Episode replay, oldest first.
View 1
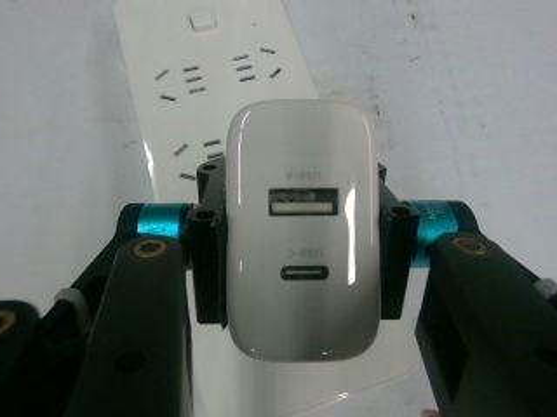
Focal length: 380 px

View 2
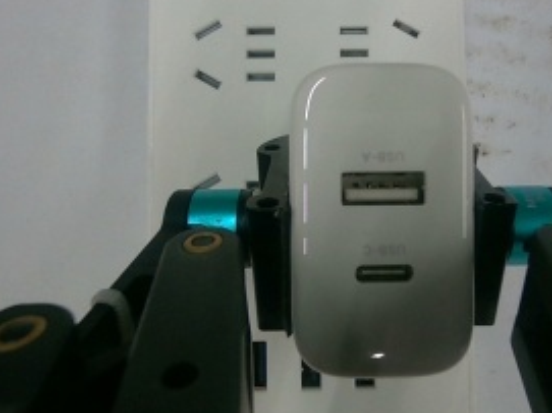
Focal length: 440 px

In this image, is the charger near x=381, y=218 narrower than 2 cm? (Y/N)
N
